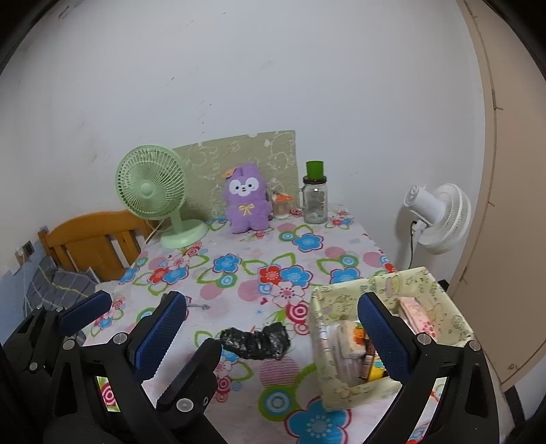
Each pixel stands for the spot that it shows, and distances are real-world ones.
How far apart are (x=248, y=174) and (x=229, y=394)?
1.953 feet

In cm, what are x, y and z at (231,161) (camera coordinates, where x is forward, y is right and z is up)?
(67.8, -13.6, 24.8)

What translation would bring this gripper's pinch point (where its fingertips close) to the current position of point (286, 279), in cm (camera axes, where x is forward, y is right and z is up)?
(31.2, 3.1, -5.9)

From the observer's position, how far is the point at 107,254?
782 millimetres

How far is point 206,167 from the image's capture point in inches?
26.84

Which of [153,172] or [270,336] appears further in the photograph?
[153,172]

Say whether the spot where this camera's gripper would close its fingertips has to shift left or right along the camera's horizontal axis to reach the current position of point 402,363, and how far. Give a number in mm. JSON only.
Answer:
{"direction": "right", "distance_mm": 49}

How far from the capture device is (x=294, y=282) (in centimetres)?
43.1

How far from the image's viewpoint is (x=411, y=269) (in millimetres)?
272

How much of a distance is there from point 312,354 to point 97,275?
1.13 m

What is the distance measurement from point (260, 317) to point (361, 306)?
0.28 meters

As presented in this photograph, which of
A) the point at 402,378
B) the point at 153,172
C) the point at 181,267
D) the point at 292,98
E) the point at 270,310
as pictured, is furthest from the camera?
the point at 292,98

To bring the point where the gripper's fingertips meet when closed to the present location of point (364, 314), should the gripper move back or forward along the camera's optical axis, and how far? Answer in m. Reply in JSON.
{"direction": "back", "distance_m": 0.028}

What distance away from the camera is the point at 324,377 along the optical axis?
0.18 metres

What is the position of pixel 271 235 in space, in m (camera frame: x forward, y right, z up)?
(0.612, 0.001, -0.005)

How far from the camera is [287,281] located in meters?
0.43

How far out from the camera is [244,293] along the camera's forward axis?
41.6 cm

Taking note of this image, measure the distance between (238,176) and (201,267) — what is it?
31.4cm

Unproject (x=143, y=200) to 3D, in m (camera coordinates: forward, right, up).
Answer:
(0.480, -0.338, 0.090)

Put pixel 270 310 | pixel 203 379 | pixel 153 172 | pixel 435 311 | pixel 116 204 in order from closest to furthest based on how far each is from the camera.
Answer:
pixel 203 379 < pixel 435 311 < pixel 270 310 < pixel 153 172 < pixel 116 204

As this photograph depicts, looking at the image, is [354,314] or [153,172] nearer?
[354,314]

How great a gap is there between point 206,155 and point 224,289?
466 mm

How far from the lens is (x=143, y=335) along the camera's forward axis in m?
0.07

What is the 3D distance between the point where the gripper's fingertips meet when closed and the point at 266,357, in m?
0.21

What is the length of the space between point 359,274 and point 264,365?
274 millimetres

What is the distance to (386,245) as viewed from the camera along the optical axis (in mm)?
881

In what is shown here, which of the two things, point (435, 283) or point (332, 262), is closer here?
point (435, 283)
